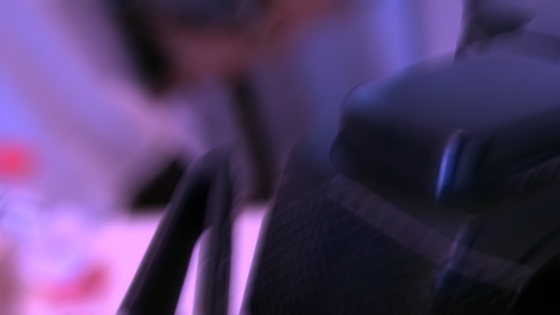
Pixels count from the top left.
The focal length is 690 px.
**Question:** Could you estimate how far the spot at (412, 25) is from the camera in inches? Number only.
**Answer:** 70.7

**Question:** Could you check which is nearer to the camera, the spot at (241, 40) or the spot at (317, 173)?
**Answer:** spot at (317, 173)

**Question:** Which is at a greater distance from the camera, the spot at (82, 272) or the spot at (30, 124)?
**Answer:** spot at (30, 124)

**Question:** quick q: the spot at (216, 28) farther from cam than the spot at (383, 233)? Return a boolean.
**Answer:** true

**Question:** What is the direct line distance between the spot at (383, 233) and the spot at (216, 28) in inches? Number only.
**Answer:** 54.5

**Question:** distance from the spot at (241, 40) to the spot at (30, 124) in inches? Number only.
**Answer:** 26.4

